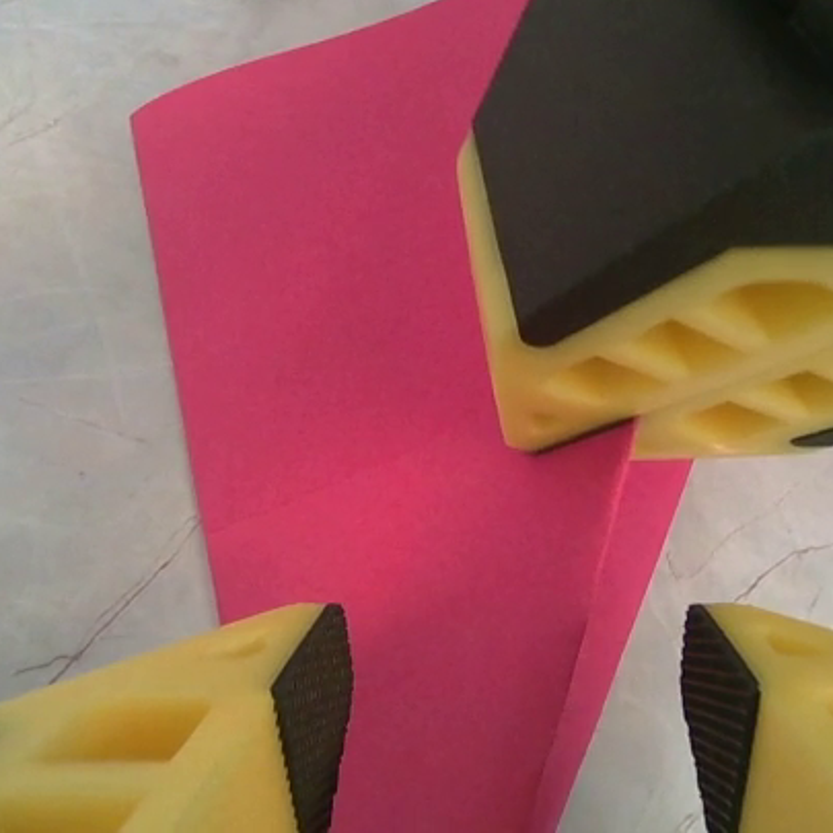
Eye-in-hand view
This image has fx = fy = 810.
* **forward distance from the gripper tips along the gripper's axis to the paper at (356, 360) (centimeters):** 6.3
* **hand lateral shift for the paper at (356, 360) (centimeters; count right as positive):** -2.8
